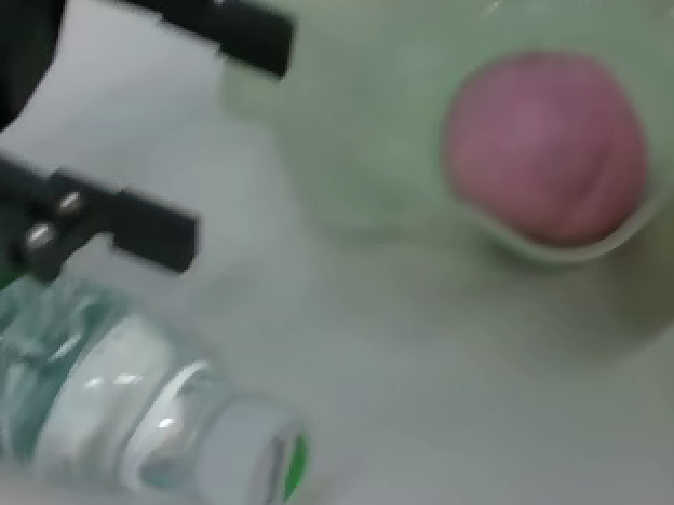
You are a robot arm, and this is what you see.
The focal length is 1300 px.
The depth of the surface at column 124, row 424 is 37.3 cm.
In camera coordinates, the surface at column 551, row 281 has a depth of 42.0 cm.
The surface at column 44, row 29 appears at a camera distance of 33.5 cm.
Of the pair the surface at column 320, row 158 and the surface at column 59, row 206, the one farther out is the surface at column 320, row 158.
